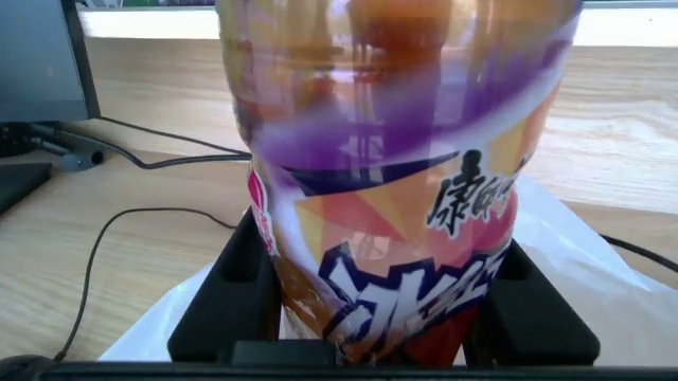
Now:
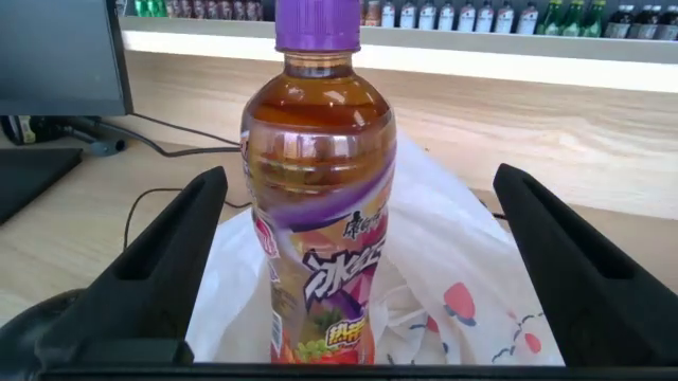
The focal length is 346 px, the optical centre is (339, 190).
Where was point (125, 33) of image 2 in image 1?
[85, 16]
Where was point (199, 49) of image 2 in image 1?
[177, 31]
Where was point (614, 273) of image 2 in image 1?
on the gripper
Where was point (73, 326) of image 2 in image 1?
on the gripper
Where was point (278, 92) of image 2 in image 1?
out of view
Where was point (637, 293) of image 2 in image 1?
on the gripper
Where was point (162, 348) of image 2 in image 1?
on the gripper
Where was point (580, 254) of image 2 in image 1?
on the gripper
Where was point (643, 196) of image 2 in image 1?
out of view
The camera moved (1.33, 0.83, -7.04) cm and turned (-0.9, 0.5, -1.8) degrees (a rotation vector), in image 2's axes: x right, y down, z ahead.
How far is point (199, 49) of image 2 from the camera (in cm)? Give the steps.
Match in image 1: (177, 31)
Lens distortion: small
Corrected for the turn = (177, 31) rotated by (0.9, -0.5, 1.8) degrees = (177, 19)
Shift in y = 19 - 49 = -30 px
Pixels from centre = 19 - 190 = -171 px
Depth = (focal length × move down - pixels from centre × move ahead) / shift = (346 × 0.83 - (-171) × (-7.04)) / (-30) = (287.18 - 1203.84) / (-30) = -916.66 / (-30) = 30.6 cm
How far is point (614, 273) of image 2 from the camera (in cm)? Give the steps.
Match in image 1: it moves with the camera, so can't triangulate
Estimated depth ≈ 8.0 cm
